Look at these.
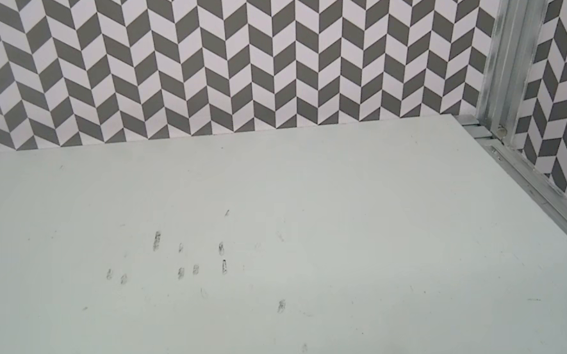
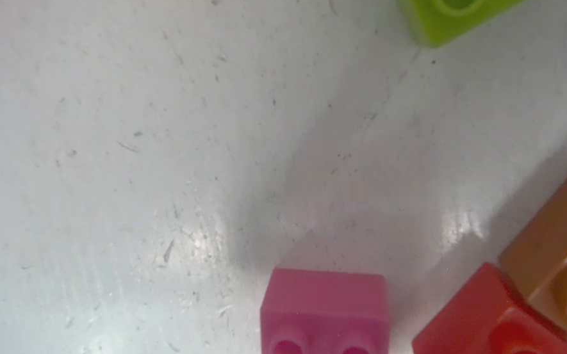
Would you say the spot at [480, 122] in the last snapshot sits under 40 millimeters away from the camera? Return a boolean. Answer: false
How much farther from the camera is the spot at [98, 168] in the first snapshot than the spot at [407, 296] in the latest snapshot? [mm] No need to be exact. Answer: 273 millimeters
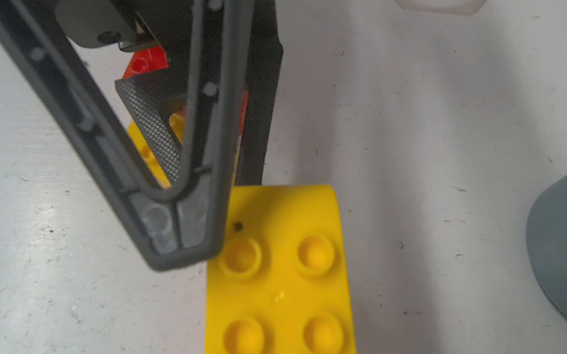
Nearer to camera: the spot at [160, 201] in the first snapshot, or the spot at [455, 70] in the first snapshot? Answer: the spot at [160, 201] in the first snapshot
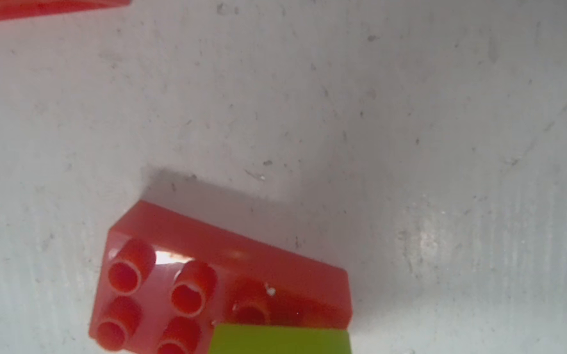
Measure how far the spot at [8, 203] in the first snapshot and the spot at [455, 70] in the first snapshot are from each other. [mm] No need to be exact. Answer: 479 millimeters
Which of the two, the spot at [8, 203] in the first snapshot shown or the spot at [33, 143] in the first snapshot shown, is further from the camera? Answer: the spot at [33, 143] in the first snapshot shown
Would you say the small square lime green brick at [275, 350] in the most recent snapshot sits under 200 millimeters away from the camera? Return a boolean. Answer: true
